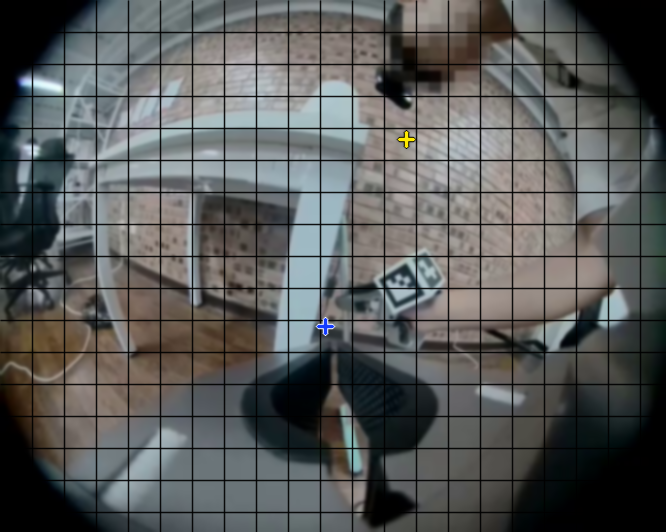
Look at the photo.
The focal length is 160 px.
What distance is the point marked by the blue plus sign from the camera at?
897 mm
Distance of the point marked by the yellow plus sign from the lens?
632 mm
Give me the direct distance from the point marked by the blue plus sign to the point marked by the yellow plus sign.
1127 mm
